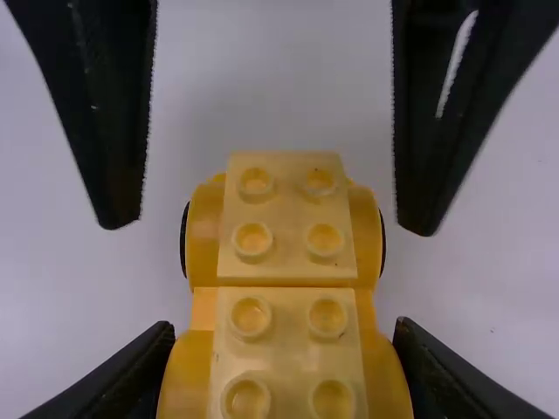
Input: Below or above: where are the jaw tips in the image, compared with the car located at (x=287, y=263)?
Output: Below.
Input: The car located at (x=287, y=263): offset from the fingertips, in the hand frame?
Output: Right: 0.1 cm, up: 2.7 cm and back: 0.3 cm.
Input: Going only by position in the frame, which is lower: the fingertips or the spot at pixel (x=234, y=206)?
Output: The fingertips.
